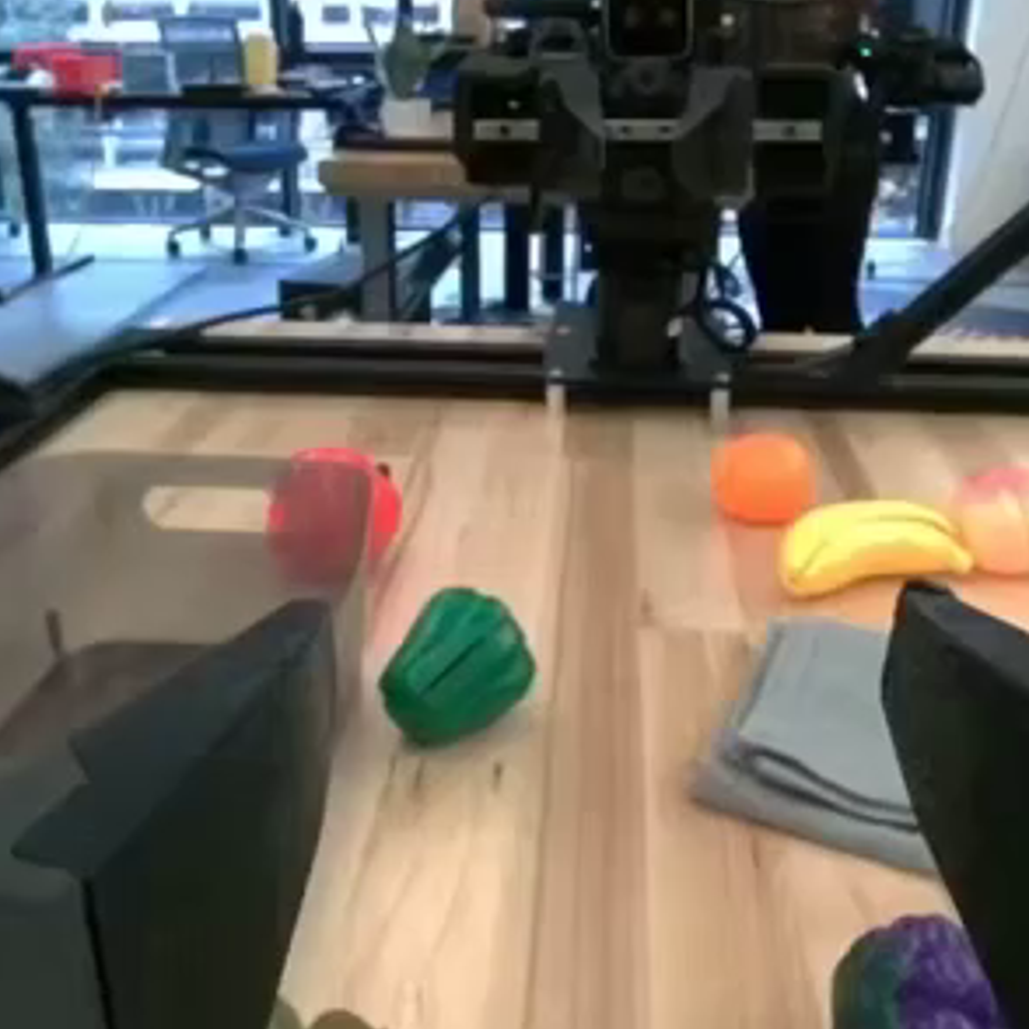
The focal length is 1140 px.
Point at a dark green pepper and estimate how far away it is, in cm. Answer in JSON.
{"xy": [460, 673], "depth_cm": 38.9}
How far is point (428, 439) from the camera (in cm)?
69.2
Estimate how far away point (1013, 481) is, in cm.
52.3
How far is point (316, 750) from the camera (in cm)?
9.7
